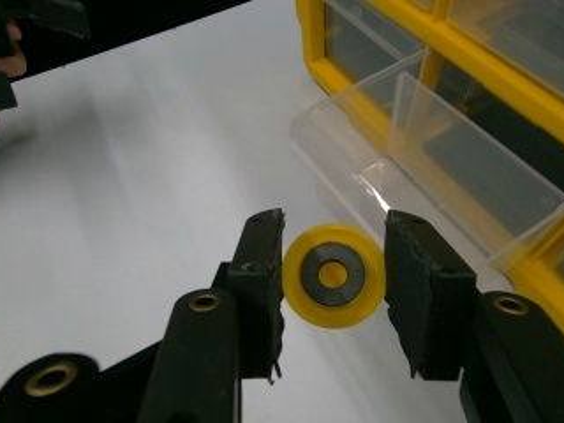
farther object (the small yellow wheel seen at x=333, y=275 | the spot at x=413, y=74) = spot at x=413, y=74
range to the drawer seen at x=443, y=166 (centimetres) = 23.7
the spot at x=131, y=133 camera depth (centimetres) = 36.0
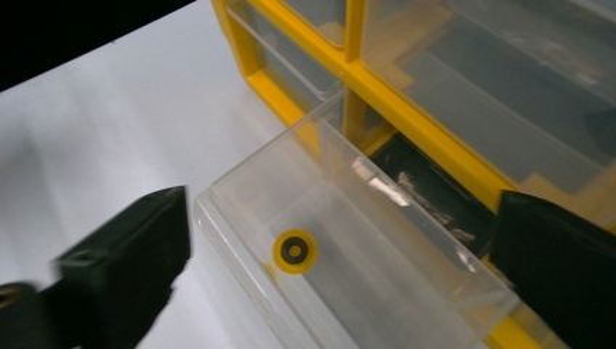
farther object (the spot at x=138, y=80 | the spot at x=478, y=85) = spot at x=138, y=80
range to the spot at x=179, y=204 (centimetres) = 7.8
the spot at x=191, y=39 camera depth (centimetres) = 35.3
